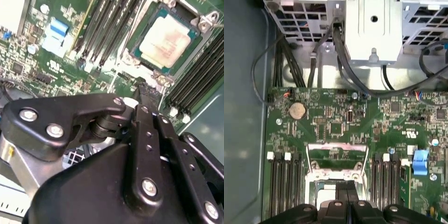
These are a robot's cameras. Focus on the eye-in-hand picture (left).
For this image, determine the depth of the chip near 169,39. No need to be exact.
approx. 190 mm
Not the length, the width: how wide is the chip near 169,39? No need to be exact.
approx. 42 mm
